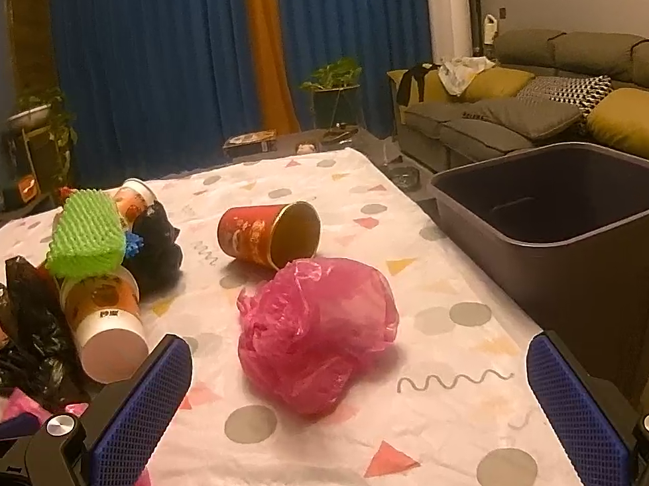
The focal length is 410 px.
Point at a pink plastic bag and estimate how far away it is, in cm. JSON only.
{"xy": [319, 324], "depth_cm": 21.2}
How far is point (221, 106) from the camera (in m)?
3.129
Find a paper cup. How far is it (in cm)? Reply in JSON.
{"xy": [271, 237], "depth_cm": 34.3}
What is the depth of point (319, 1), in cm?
300.8
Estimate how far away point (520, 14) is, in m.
2.632
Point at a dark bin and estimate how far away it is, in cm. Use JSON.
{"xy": [614, 231], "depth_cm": 25.5}
